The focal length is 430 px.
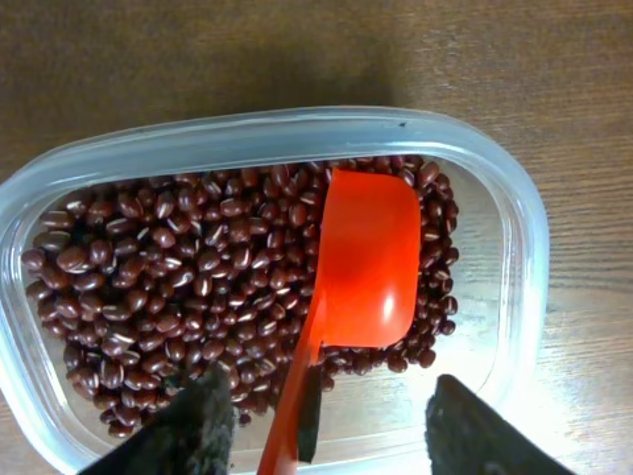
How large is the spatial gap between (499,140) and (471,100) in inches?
0.86

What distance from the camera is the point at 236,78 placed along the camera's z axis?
0.171 m

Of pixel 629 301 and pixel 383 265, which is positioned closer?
pixel 383 265

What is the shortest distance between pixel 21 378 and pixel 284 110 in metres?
0.128

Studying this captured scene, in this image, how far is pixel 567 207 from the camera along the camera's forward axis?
0.637ft

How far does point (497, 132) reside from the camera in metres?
0.182

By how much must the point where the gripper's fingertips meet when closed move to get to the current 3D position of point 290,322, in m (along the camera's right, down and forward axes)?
(-0.013, -0.005, 0.055)

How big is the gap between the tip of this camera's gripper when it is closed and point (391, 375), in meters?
0.139

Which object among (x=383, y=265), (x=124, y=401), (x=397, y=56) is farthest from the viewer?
(x=397, y=56)

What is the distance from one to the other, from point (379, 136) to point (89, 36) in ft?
0.420

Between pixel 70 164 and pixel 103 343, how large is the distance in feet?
0.181

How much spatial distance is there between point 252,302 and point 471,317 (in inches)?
4.81

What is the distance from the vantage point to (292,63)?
170mm

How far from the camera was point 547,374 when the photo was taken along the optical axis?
0.744 feet

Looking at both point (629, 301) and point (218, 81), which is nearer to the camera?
point (218, 81)

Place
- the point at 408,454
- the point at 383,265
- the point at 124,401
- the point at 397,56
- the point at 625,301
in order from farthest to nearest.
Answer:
the point at 408,454, the point at 625,301, the point at 397,56, the point at 124,401, the point at 383,265

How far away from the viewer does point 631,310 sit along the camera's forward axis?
21.5cm

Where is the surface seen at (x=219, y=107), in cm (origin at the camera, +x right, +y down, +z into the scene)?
(-3.9, -5.3, 17.5)

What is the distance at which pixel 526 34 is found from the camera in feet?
0.555

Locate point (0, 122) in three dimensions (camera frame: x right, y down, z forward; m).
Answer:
(-0.125, -0.046, 0.174)

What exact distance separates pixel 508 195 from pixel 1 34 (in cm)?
18.8

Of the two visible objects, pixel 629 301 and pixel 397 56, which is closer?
pixel 397 56

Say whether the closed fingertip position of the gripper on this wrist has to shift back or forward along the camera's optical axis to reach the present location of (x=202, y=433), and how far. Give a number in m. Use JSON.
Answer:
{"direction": "back", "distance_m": 0.019}

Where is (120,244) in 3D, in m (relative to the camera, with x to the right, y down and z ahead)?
(-0.057, 0.002, 0.127)

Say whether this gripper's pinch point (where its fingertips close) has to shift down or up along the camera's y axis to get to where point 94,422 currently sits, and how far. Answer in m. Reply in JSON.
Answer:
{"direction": "down", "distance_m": 0.027}

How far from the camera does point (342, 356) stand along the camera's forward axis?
16.4 cm

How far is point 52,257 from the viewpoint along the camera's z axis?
124mm
